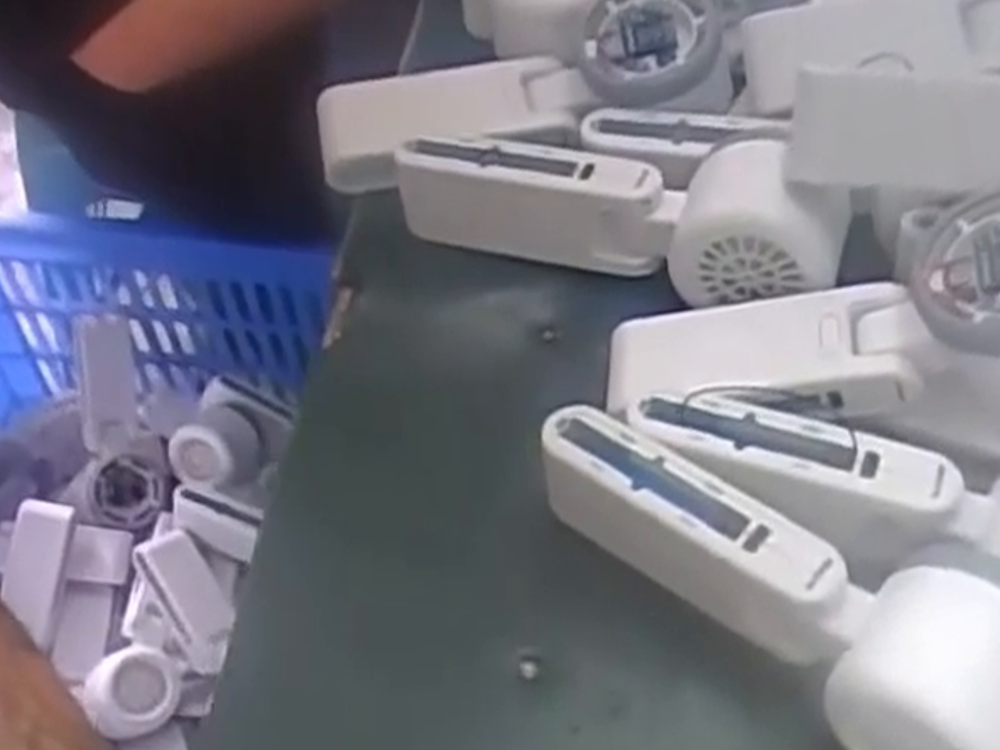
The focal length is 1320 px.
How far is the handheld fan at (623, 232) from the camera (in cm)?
48.0
